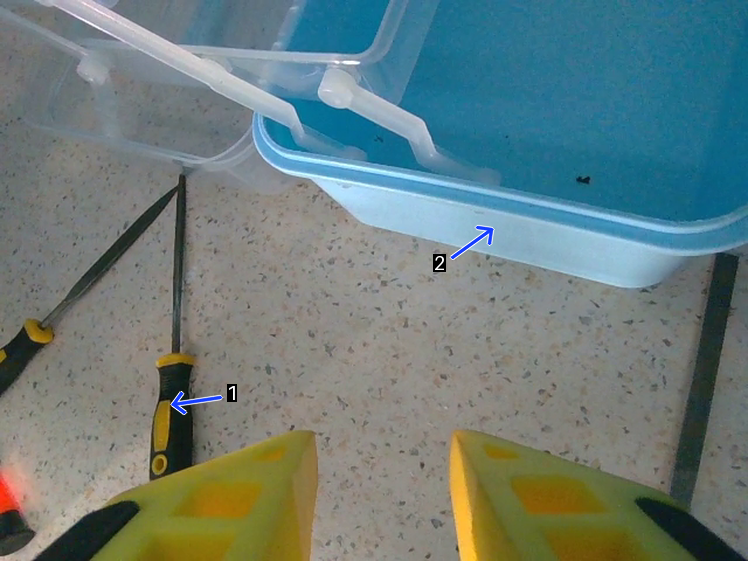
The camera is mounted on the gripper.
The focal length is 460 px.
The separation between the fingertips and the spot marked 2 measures 8.5 cm.
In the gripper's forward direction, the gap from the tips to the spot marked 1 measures 9.6 cm.
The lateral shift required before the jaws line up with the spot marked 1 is 9.5 cm left.
